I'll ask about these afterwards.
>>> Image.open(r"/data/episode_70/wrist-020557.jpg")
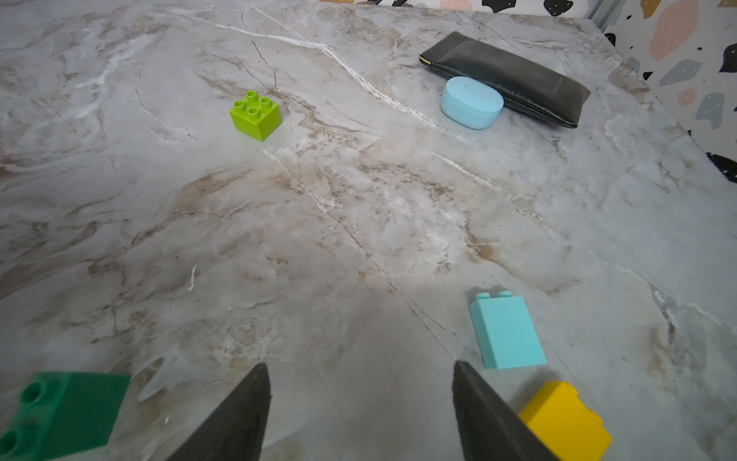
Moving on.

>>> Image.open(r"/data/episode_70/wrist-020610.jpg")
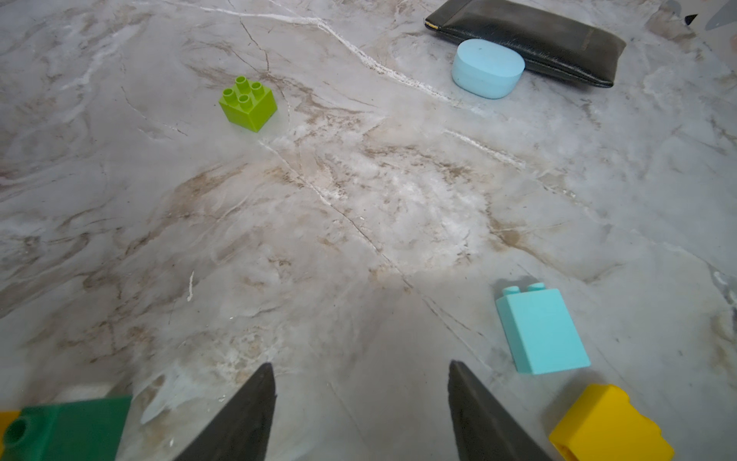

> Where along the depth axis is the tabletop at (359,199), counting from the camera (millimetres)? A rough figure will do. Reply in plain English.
The depth at the tabletop at (359,199) is 194 millimeters.
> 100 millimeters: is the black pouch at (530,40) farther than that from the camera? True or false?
true
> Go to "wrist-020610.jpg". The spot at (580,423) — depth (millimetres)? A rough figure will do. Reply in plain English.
The picture puts the spot at (580,423) at a depth of 124 millimeters.
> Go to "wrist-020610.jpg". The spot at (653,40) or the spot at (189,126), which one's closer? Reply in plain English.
Of the two, the spot at (189,126) and the spot at (653,40), the one nearest the camera is the spot at (189,126).
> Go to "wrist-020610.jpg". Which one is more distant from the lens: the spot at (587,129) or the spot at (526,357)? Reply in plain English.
Between the spot at (587,129) and the spot at (526,357), the greater distance from the camera belongs to the spot at (587,129).
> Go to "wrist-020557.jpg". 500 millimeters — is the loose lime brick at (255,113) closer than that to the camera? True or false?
true
